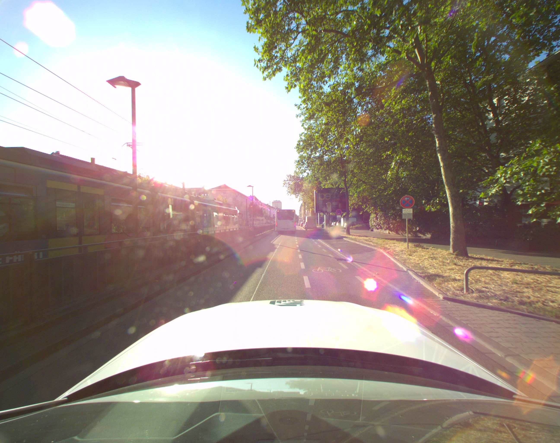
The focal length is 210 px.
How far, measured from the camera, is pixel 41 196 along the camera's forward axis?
16.5 feet

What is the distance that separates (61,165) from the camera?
5.76 meters

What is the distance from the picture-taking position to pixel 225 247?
10.8 meters

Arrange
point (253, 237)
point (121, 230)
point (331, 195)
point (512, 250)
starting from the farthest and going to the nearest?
point (331, 195)
point (253, 237)
point (512, 250)
point (121, 230)

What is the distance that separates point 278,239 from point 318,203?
8.96 metres

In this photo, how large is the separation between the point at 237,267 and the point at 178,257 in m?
1.84

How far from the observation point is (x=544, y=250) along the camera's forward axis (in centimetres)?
978

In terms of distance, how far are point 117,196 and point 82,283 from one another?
492 cm

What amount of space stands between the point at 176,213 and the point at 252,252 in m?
4.51

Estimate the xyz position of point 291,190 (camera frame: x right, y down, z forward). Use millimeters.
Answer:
(1798, -7199, 52123)

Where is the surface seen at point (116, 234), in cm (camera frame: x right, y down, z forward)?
(-572, 48, 716)

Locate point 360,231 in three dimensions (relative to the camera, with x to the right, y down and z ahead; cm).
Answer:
(1039, 151, 2834)

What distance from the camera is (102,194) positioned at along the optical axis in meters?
6.70

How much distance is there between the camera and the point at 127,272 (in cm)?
434

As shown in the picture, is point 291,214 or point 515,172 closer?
point 515,172

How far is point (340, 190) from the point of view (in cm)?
2168

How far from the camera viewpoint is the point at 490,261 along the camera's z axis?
22.4 feet

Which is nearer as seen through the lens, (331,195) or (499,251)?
(499,251)

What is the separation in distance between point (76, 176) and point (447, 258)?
11953 mm

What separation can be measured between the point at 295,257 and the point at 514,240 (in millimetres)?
11616

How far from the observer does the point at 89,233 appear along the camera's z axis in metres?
6.41

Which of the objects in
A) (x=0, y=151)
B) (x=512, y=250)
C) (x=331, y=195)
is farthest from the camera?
(x=331, y=195)

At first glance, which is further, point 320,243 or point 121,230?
point 320,243
